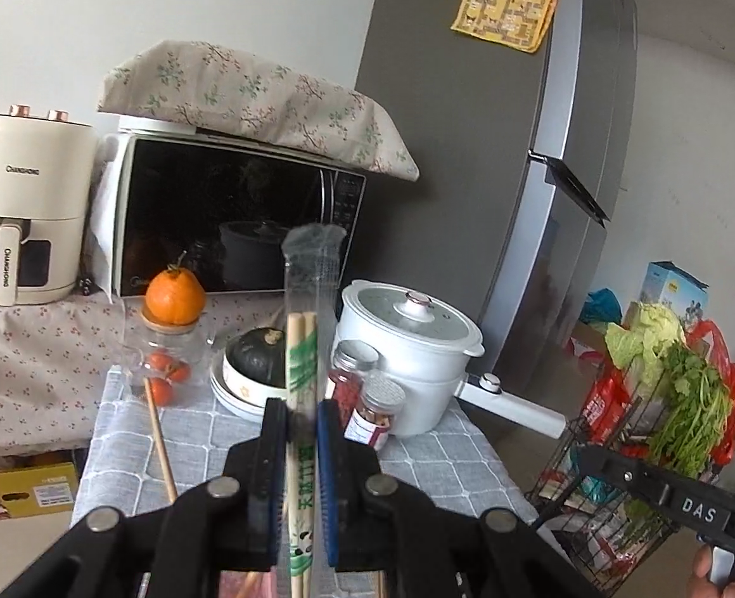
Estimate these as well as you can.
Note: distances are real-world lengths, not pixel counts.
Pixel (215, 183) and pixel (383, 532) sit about 0.556 meters from each other.
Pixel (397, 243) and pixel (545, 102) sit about 0.471 meters from each other.
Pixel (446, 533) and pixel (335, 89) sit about 0.653 meters from each other.
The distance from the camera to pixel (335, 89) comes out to 0.585 meters.
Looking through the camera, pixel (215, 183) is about 0.528 meters away.
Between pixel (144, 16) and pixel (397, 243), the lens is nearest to pixel (144, 16).
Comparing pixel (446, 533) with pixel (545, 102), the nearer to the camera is pixel (446, 533).
